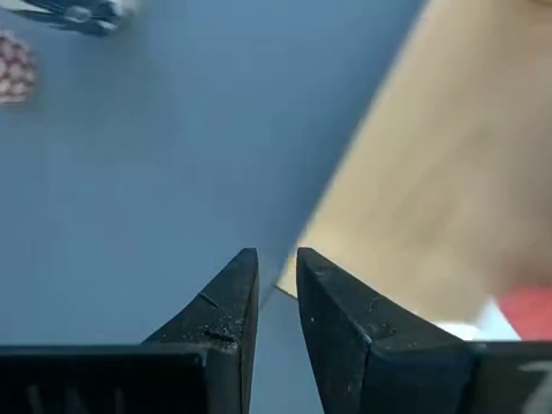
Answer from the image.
Looking through the camera, the spot at (135, 243) is about 327 millimeters away.
From the viewpoint of this photo, the spot at (38, 272) is 355 millimeters away.
The estimated depth of the spot at (240, 377) from the camera is 66 millimeters.
